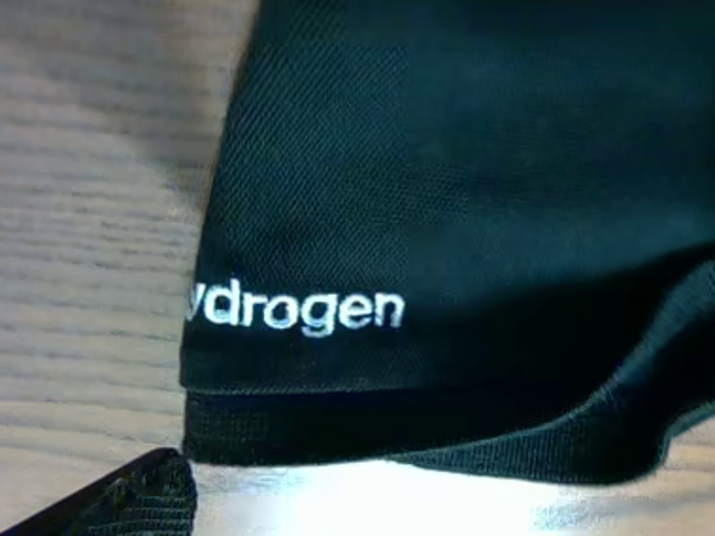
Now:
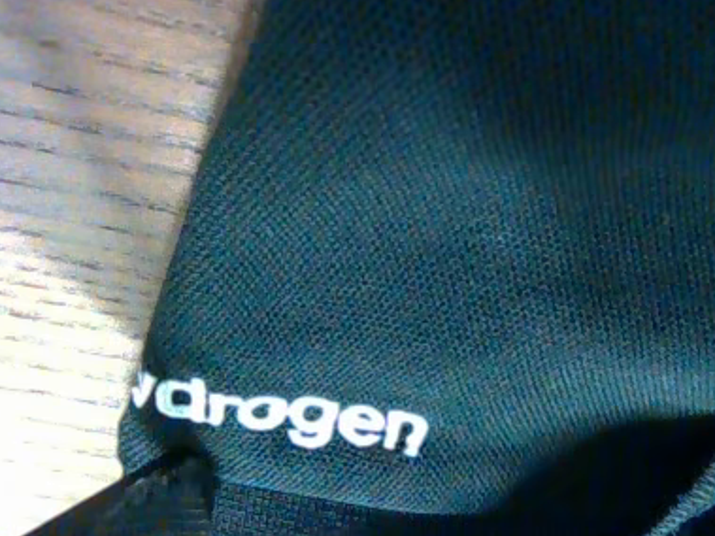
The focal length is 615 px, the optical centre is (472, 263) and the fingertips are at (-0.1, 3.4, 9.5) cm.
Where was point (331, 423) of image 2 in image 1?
[332, 315]
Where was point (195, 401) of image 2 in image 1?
[232, 303]
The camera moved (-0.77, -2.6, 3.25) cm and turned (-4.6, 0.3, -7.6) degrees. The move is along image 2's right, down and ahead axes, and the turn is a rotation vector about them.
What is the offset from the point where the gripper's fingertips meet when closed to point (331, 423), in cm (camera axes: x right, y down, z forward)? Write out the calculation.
Same point in image 1: (332, 315)
Lens distortion: small
Without the rotation = (332, 315) rotated by (4.6, -0.3, 7.6) degrees = (327, 247)
Disparity in y = 247 - 423 = -176 px
Pixels from centre = 247 - 263 = -16 px
Depth = (focal length × move down - pixels from centre × move ahead) / disparity = (615 × (-2.6) - (-16) × 3.25) / (-176) = (-1599 - (-52)) / (-176) = -1547 / (-176) = 8.8 cm
Right of the camera = (x - centre x) × depth / focal length = (331 - 472) × 8.8 / 615 = -2.0 cm
Down from the camera = (y - centre y) × depth / focal length = (423 - 263) × 8.8 / 615 = 2.3 cm
From the fingertips = (right, down, depth) - fingertips = (-2.0, 2.3, 8.8) - (-0.1, 3.4, 9.5) = (-1.9, -1.1, -0.7) cm
Between the fingers? maybe
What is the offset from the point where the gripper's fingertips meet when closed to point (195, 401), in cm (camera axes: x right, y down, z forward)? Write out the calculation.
Same point in image 1: (232, 303)
Lens distortion: small
Without the rotation = (232, 303) rotated by (4.6, -0.3, 7.6) degrees = (228, 221)
Disparity in y = 221 - 401 = -180 px
Pixels from centre = 221 - 263 = -42 px
Depth = (focal length × move down - pixels from centre × move ahead) / disparity = (615 × (-2.6) - (-42) × 3.25) / (-180) = (-1599 - (-136.5)) / (-180) = -1462.5 / (-180) = 8.1 cm
Right of the camera = (x - centre x) × depth / focal length = (195 - 472) × 8.1 / 615 = -3.6 cm
Down from the camera = (y - centre y) × depth / focal length = (401 - 263) × 8.1 / 615 = 1.8 cm
From the fingertips = (right, down, depth) - fingertips = (-3.6, 1.8, 8.1) - (-0.1, 3.4, 9.5) = (-3.5, -1.6, -1.4) cm
Between the fingers? no
